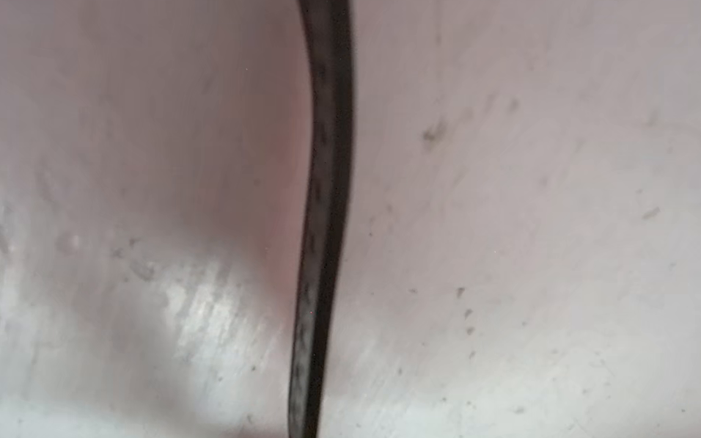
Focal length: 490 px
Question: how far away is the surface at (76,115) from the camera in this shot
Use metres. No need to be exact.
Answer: 0.06

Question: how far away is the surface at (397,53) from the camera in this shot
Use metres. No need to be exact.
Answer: 0.08

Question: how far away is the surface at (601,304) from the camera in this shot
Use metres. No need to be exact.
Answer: 0.12

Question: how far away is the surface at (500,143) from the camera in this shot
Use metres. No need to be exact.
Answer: 0.09

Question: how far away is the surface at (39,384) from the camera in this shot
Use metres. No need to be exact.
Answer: 0.08

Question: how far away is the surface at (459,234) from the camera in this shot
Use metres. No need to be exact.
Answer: 0.10

